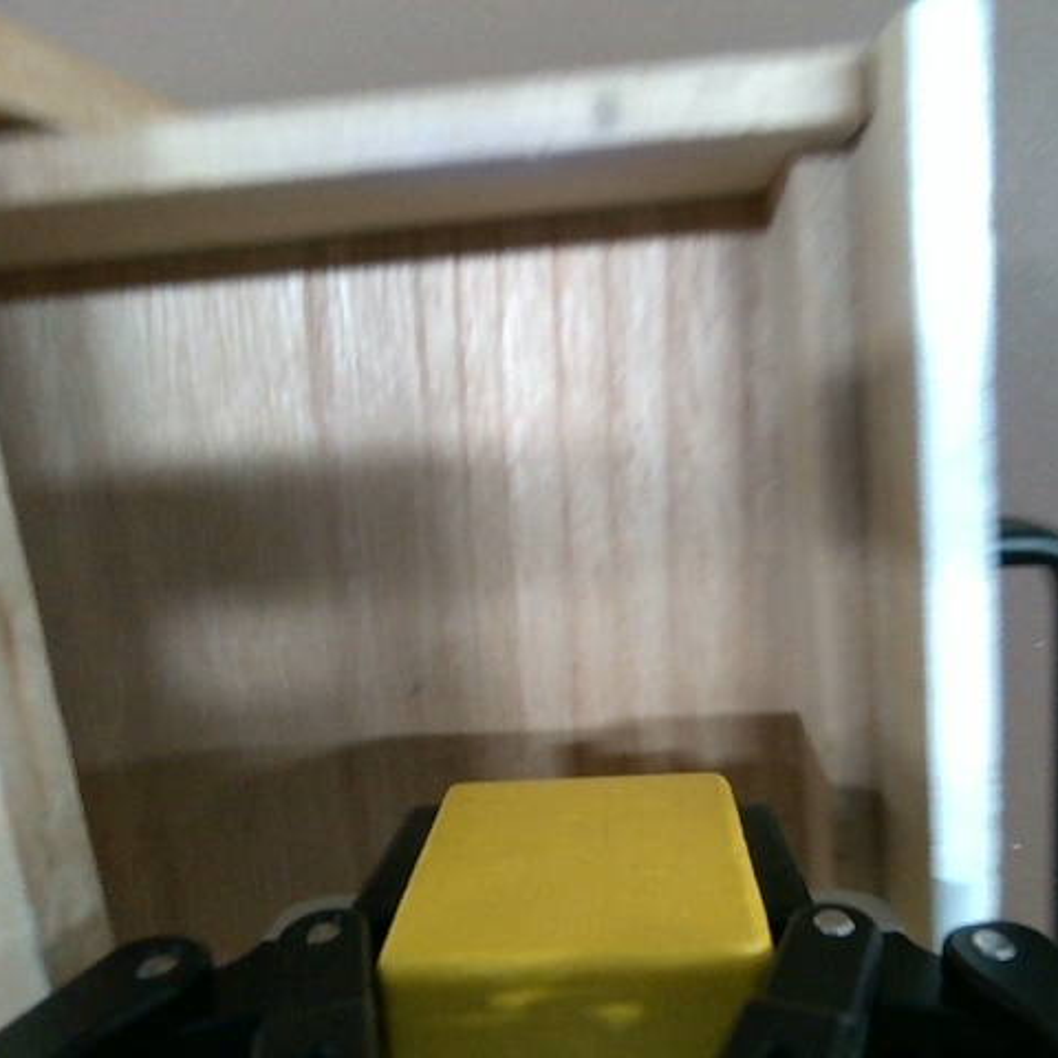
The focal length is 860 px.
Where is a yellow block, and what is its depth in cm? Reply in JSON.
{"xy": [583, 915], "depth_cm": 11.1}
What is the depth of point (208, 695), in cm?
16.5
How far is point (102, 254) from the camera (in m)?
0.14
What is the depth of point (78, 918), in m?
0.13
